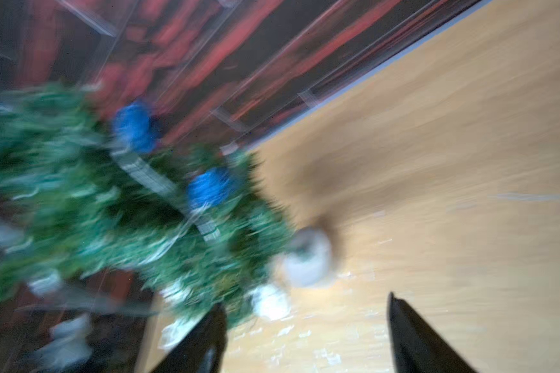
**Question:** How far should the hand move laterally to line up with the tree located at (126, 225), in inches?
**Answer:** left by 5.3

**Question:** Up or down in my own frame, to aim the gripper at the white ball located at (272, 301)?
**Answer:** down

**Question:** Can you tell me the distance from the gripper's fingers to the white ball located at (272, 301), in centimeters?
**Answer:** 10.1

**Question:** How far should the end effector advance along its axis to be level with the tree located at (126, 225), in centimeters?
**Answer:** 6.8

